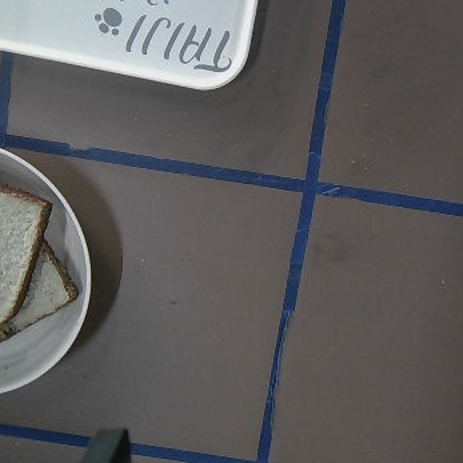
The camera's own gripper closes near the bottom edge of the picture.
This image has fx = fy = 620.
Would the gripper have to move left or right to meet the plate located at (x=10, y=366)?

left

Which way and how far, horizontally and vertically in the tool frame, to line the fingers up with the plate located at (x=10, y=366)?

Left by 223 millimetres, down by 94 millimetres

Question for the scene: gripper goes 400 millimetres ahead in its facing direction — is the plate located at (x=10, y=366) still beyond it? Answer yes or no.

No

